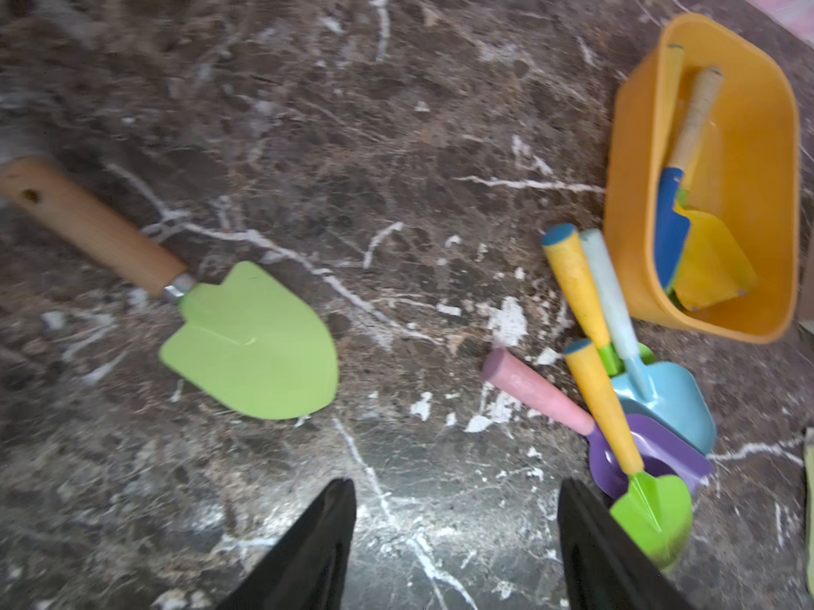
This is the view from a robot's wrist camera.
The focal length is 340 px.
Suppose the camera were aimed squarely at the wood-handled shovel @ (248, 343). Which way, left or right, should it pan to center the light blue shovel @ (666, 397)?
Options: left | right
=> right
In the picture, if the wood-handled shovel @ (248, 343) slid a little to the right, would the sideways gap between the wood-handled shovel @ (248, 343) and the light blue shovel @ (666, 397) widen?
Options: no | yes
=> no
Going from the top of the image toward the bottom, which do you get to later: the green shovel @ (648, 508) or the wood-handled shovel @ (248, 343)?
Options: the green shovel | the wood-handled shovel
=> the green shovel
